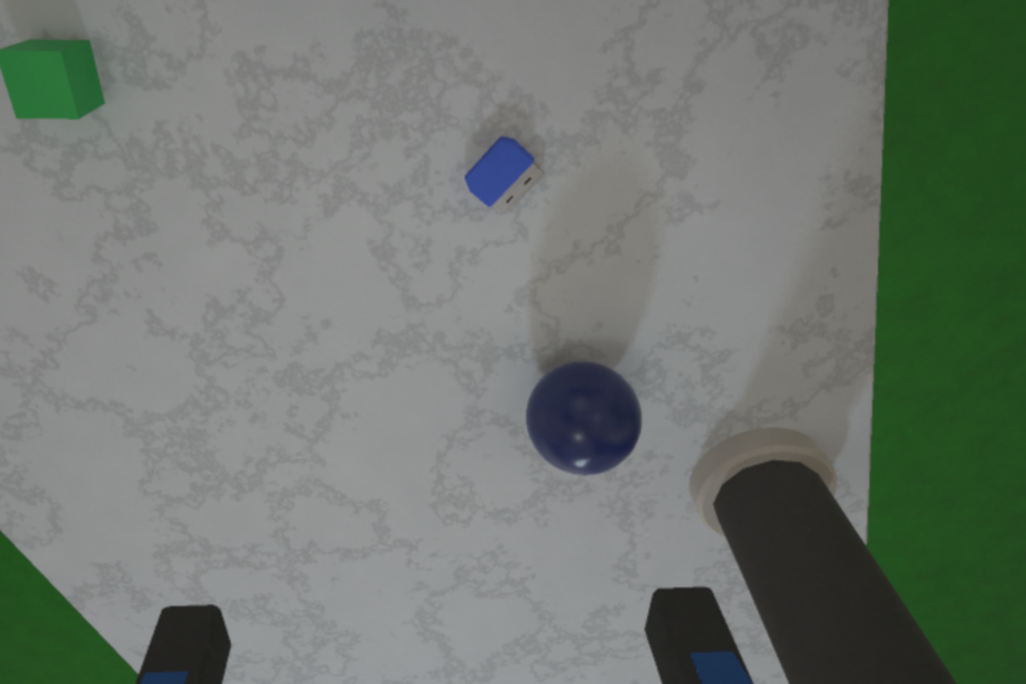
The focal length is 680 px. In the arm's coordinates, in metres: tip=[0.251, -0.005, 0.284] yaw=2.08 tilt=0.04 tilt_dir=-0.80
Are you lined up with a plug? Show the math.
Plug: pixel (503, 174)
Where the gripper would land: (439, 133)
Offset right in the picture ≈ 0.033 m
Offset up in the picture ≈ -0.019 m
Picture right, in the arm's axes = (cos(yaw), sin(yaw)) = (cos(2.08), sin(2.08)) = (-0.487, 0.873)
Picture up, in the arm's axes = (-sin(yaw), cos(yaw)) = (-0.873, -0.487)
Move = offset right · picture right + offset up · picture up = 0.033 · (-0.487, 0.873) + (-0.019) · (-0.873, -0.487) = (0.001, 0.038) m
Target = tip + move = (0.251, -0.005) + (0.001, 0.038) = (0.252, 0.033) m
Length of the move = √(0.001² + 0.038²) = 0.038 m
Lined up (within 0.02 m)? 0.038 ≥ 0.02, so no
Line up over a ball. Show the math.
Ball: pixel (583, 418)
Where the gripper would land: (439, 133)
Offset right in the picture ≈ 0.075 m
Offset up in the picture ≈ -0.139 m
Picture right, in the arm's axes = (cos(yaw), sin(yaw)) = (cos(2.08), sin(2.08)) = (-0.487, 0.873)
Picture up, in the arm's axes = (-sin(yaw), cos(yaw)) = (-0.873, -0.487)
Move = offset right · picture right + offset up · picture up = 0.075 · (-0.487, 0.873) + (-0.139) · (-0.873, -0.487) = (0.085, 0.133) m
Target = tip + move = (0.251, -0.005) + (0.085, 0.133) = (0.336, 0.128) m
Length of the move = √(0.085² + 0.133²) = 0.158 m
Lined up before the move (within 0.02 m)? 0.158 ≥ 0.02, so no
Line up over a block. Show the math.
Block: pixel (52, 79)
Where the gripper would land: (439, 133)
Offset right in the picture ≈ -0.173 m
Offset up in the picture ≈ 0.037 m
Picture right, in the arm's axes = (cos(yaw), sin(yaw)) = (cos(2.08), sin(2.08)) = (-0.487, 0.873)
Picture up, in the arm's axes = (-sin(yaw), cos(yaw)) = (-0.873, -0.487)
Move = offset right · picture right + offset up · picture up = -0.173 · (-0.487, 0.873) + 0.037 · (-0.873, -0.487) = (0.052, -0.169) m
Target = tip + move = (0.251, -0.005) + (0.052, -0.169) = (0.303, -0.174) m
Length of the move = √(0.052² + (-0.169)²) = 0.177 m
Lined up before the move (within 0.02 m)? 0.177 ≥ 0.02, so no
